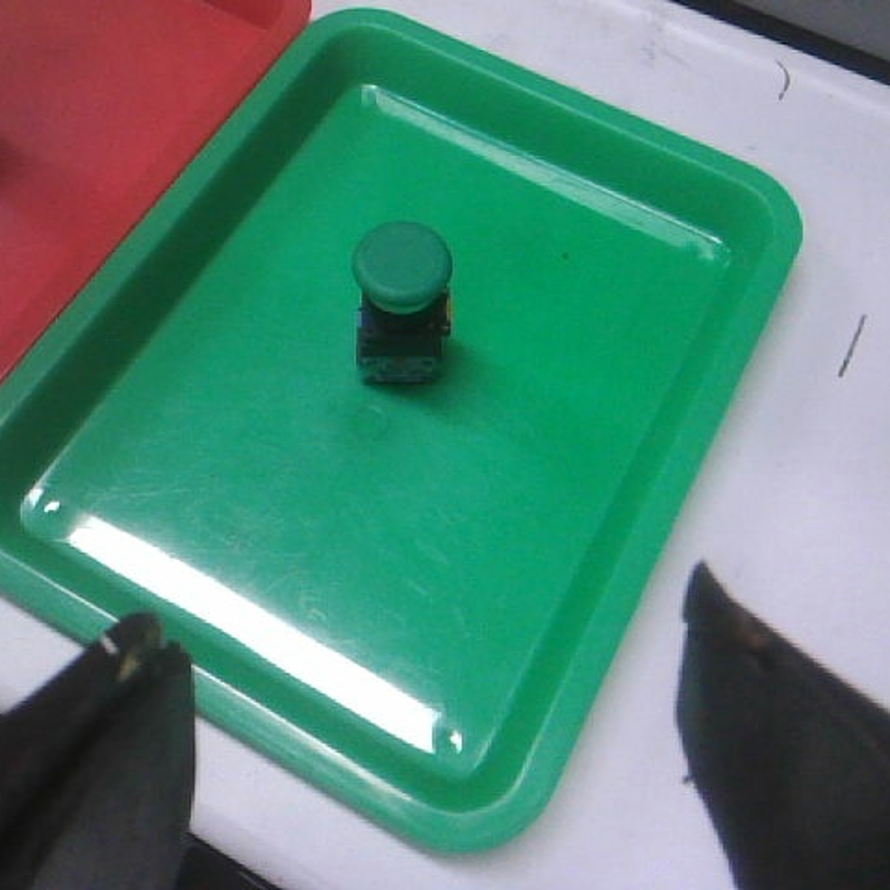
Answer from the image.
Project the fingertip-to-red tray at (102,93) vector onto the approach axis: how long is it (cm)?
approx. 39.5 cm
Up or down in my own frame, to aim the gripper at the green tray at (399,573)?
down
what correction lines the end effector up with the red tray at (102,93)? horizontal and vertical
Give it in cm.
left: 16.2 cm, up: 6.4 cm
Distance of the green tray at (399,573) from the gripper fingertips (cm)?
approx. 25.0 cm
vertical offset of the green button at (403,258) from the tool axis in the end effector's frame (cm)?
up: 0.9 cm
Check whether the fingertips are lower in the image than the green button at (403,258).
yes
